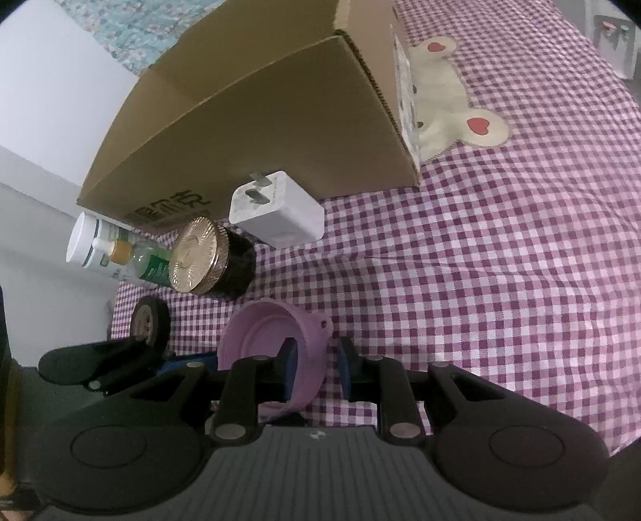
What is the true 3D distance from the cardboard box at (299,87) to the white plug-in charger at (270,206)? It's about 7.1 centimetres.
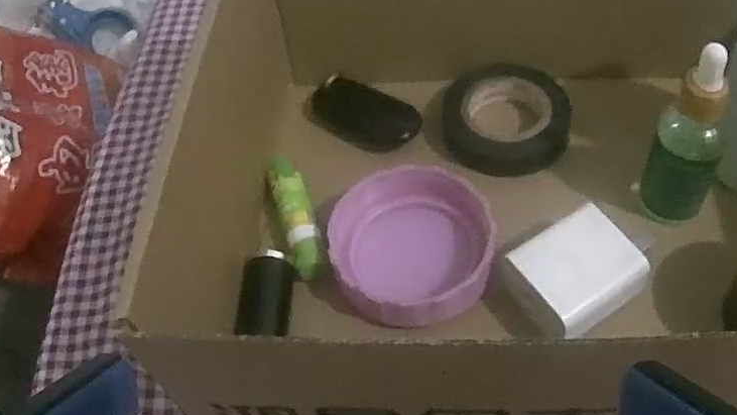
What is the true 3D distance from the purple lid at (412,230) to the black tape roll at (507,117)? It's about 8.5 centimetres.
